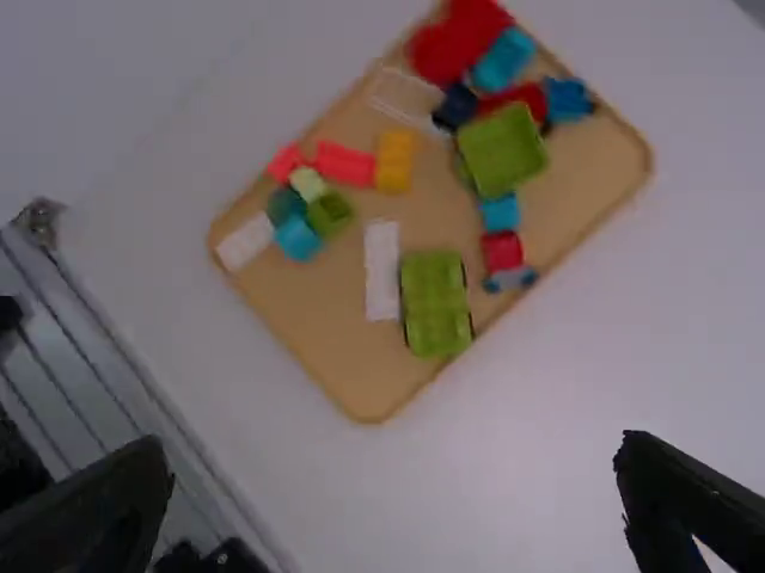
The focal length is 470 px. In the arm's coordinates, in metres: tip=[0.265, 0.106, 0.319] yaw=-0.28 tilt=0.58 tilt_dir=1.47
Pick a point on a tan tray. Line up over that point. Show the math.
Tan tray: at (359, 401)
Spot straight below the gripper: (438, 367)
Error right in the picture ≈ -0.078 m
Error up in the picture ≈ -0.034 m
Picture right, in the arm's axes = (cos(yaw), sin(yaw)) = (cos(-0.28), sin(-0.28)) = (0.961, -0.276)
Picture up, in the arm's axes = (-sin(yaw), cos(yaw)) = (0.276, 0.961)
Move = error right × picture right + error up × picture up = -0.078 × (0.961, -0.276) + (-0.034) × (0.276, 0.961) = (-0.084, -0.011) m
Goal = tip + move = (0.265, 0.106) + (-0.084, -0.011) = (0.181, 0.095) m
Distance to move = √((-0.084)² + (-0.011)²) = 0.085 m
Lined up before moving (within 0.02 m)? 0.085 ≥ 0.02, so no
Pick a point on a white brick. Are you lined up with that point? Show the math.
White brick: at (383, 271)
Spot straight below the gripper: (438, 367)
Error right in the picture ≈ -0.052 m
Error up in the picture ≈ 0.091 m
Picture right, in the arm's axes = (cos(yaw), sin(yaw)) = (cos(-0.28), sin(-0.28)) = (0.961, -0.276)
Picture up, in the arm's axes = (-sin(yaw), cos(yaw)) = (0.276, 0.961)
Move = error right × picture right + error up × picture up = -0.052 × (0.961, -0.276) + 0.091 × (0.276, 0.961) = (-0.025, 0.102) m
Goal = tip + move = (0.265, 0.106) + (-0.025, 0.102) = (0.240, 0.208) m
Distance to move = √((-0.025)² + 0.102²) = 0.105 m
Lined up (within 0.02 m)? 0.105 ≥ 0.02, so no
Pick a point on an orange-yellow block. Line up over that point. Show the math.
Orange-yellow block: at (395, 161)
Spot straight below the gripper: (438, 367)
Error right in the picture ≈ -0.037 m
Error up in the picture ≈ 0.193 m
Picture right, in the arm's axes = (cos(yaw), sin(yaw)) = (cos(-0.28), sin(-0.28)) = (0.961, -0.276)
Picture up, in the arm's axes = (-sin(yaw), cos(yaw)) = (0.276, 0.961)
Move = error right × picture right + error up × picture up = -0.037 × (0.961, -0.276) + 0.193 × (0.276, 0.961) = (0.018, 0.196) m
Goal = tip + move = (0.265, 0.106) + (0.018, 0.196) = (0.283, 0.302) m
Distance to move = √(0.018² + 0.196²) = 0.197 m
Lined up before moving (within 0.02 m)? 0.197 ≥ 0.02, so no
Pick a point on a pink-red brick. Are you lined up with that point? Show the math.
Pink-red brick: at (344, 164)
Spot straight below the gripper: (438, 367)
Error right in the picture ≈ -0.088 m
Error up in the picture ≈ 0.197 m
Picture right, in the arm's axes = (cos(yaw), sin(yaw)) = (cos(-0.28), sin(-0.28)) = (0.961, -0.276)
Picture up, in the arm's axes = (-sin(yaw), cos(yaw)) = (0.276, 0.961)
Move = error right × picture right + error up × picture up = -0.088 × (0.961, -0.276) + 0.197 × (0.276, 0.961) = (-0.030, 0.214) m
Goal = tip + move = (0.265, 0.106) + (-0.030, 0.214) = (0.235, 0.320) m
Distance to move = √((-0.030)² + 0.214²) = 0.216 m
Lined up (within 0.02 m)? 0.216 ≥ 0.02, so no
